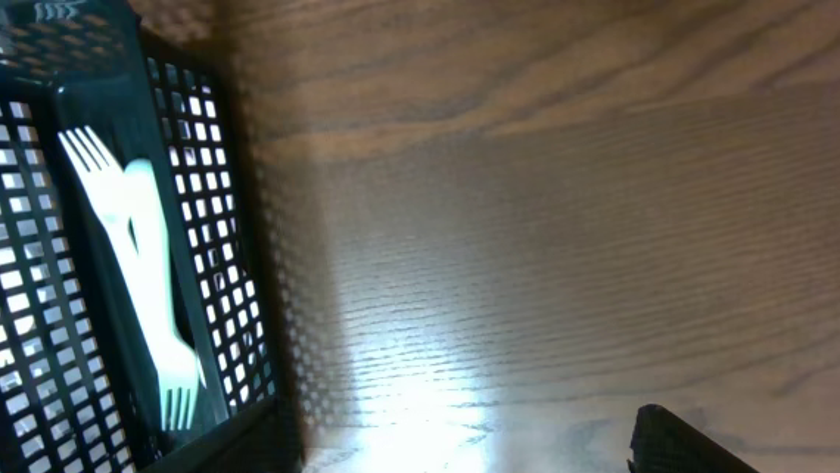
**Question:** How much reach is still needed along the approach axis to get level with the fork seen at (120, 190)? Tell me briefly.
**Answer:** Roughly 19.4 cm ahead of the tips.

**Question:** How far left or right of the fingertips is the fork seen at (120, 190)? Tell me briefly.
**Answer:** Roughly 19.9 cm left.

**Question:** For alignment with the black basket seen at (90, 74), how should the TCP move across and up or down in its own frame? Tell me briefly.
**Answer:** Move the gripper 20.6 cm left and 5.8 cm up.

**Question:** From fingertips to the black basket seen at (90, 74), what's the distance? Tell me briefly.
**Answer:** About 29.7 cm.

